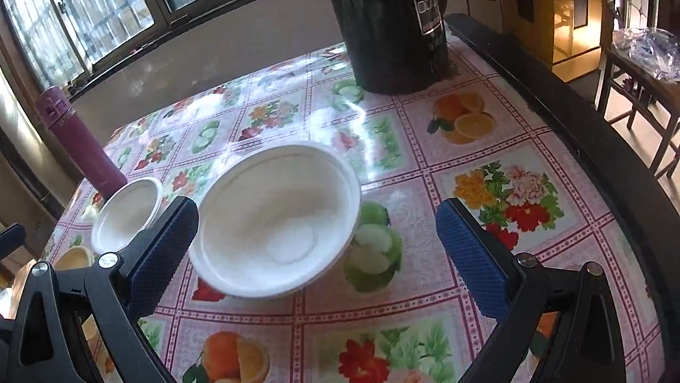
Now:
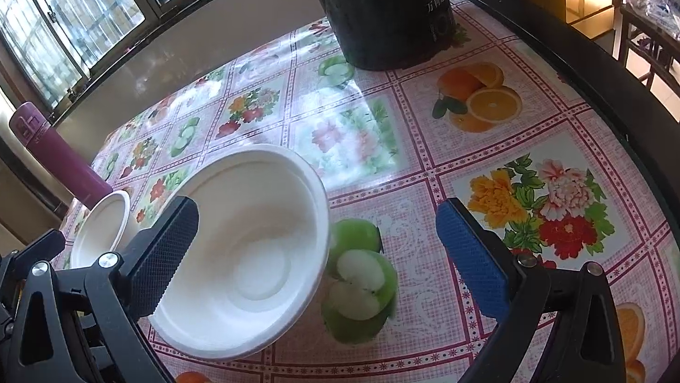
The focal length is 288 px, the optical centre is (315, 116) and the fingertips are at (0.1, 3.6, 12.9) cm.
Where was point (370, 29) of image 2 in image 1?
[382, 60]
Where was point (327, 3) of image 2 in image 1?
[348, 36]
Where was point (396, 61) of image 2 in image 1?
[399, 88]
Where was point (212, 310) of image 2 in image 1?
[248, 273]
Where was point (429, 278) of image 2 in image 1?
[425, 242]
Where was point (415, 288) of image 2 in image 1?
[415, 249]
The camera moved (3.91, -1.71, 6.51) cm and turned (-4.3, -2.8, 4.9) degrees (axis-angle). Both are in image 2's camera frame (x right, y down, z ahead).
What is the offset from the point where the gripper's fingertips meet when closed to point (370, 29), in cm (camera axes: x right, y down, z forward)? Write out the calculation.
Match in image 1: (382, 60)
Lens distortion: small
Without the rotation = (382, 60) rotated by (4.3, 2.8, -4.9) degrees = (392, 30)
Disparity in x = 392 - 370 = 22 px
Pixels from centre = 392 - 315 = 77 px
Depth = (focal length · move right - pixels from centre · move ahead) / disparity = (288 · 3.91 - 77 · 6.51) / 22 = (1126.08 - 501.27) / 22 = 624.81 / 22 = 28.4 cm
Right of the camera ≈ 5.8 cm
Down from the camera ≈ -9.0 cm
Offset = (right, down, depth) - fingertips = (5.8, -9.0, 28.4) - (0.1, 3.6, 12.9) = (5.7, -12.6, 15.5) cm
Between the fingers? no
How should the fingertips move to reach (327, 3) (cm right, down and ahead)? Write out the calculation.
Match in image 1: (348, 36)
Lens distortion: small
Without the rotation = (348, 36) rotated by (4.3, 2.8, -4.9) degrees = (355, 8)
Disparity in x = 355 - 327 = 28 px
Pixels from centre = 355 - 315 = 40 px
Depth = (focal length · move right - pixels from centre · move ahead) / disparity = (288 · 3.91 - 40 · 6.51) / 28 = (1126.08 - 260.4) / 28 = 865.68 / 28 = 30.9 cm
Right of the camera ≈ 1.4 cm
Down from the camera ≈ -12.9 cm
Offset = (right, down, depth) - fingertips = (1.4, -12.9, 30.9) - (0.1, 3.6, 12.9) = (1.3, -16.5, 18.0) cm
Between the fingers? no
